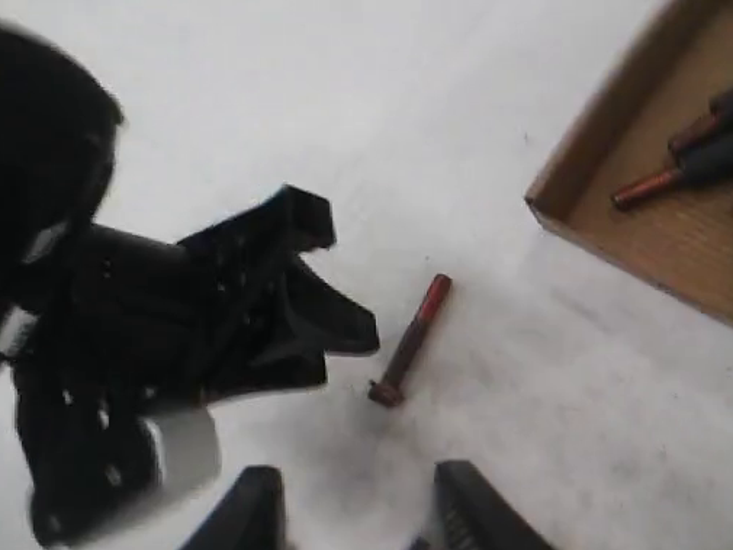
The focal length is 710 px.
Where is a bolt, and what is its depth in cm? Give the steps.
Location: (411, 341)
Edges: (381, 404), (437, 274)
Apparent span = √((437 - 381)² + (404 - 274)²) = 142 px
Actual span ≈ 7.2 cm
Depth = focal length · actual span / apparent span = 710 · 7.2 / 142 = 36.0 cm
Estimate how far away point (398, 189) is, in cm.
39.3
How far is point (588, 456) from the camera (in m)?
0.32
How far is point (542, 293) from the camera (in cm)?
34.8
